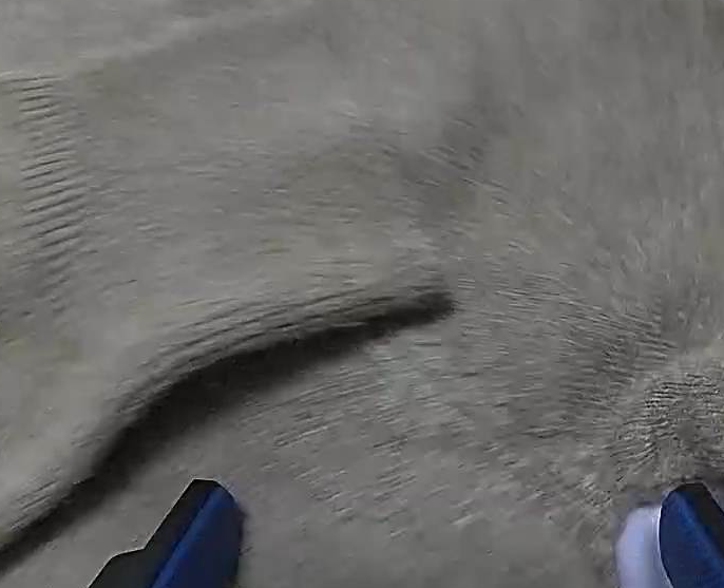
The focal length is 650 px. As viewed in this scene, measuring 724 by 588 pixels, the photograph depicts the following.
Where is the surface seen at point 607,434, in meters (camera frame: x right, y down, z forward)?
(0.049, 0.028, 0.121)

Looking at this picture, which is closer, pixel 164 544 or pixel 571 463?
pixel 164 544

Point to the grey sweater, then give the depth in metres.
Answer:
(229, 186), 0.135 metres

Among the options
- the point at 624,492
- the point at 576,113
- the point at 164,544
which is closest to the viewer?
the point at 164,544

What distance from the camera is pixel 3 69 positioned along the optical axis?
146mm

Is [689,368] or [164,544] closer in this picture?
[164,544]

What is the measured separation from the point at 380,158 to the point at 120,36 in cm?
7.7

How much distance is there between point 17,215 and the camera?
132 mm

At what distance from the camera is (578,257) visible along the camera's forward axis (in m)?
0.13

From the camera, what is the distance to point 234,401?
0.12m

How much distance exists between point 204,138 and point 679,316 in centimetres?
11.0

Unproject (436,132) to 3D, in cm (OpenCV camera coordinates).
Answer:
(1.6, -3.6, 14.0)

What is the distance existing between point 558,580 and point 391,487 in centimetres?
3.7

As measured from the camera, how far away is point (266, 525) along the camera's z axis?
0.12 m

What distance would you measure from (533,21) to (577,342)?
0.270 feet

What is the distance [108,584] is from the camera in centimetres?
8.3

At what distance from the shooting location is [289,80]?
0.474 ft

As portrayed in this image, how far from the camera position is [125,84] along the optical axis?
0.14 metres
